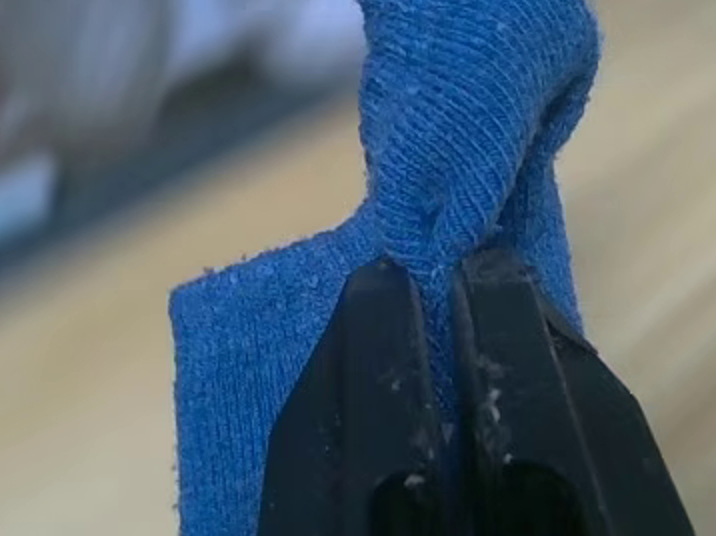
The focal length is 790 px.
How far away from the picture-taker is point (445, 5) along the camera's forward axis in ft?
0.309

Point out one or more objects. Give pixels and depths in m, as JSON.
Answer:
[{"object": "blue sock", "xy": [467, 55], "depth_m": 0.093}]

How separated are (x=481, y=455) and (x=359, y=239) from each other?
1.70 inches

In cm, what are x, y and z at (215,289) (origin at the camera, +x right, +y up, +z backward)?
(-2.0, -0.3, -11.1)

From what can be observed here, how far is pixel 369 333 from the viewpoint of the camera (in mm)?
80

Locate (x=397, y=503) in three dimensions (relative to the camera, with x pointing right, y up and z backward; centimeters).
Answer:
(0.3, -1.8, -6.2)

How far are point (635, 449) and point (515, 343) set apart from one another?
0.047 ft

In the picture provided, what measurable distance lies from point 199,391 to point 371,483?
0.167 feet

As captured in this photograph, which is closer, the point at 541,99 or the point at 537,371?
the point at 537,371

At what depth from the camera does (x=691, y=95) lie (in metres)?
0.213

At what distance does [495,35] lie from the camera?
0.093 metres

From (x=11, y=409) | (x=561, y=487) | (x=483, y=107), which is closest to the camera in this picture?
(x=561, y=487)

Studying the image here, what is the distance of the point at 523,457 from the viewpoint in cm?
6.3

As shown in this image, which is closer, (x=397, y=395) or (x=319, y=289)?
(x=397, y=395)

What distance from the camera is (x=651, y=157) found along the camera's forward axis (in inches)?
7.92

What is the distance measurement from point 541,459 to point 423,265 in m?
0.038

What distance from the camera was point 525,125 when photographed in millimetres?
96

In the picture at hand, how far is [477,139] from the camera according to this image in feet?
0.309
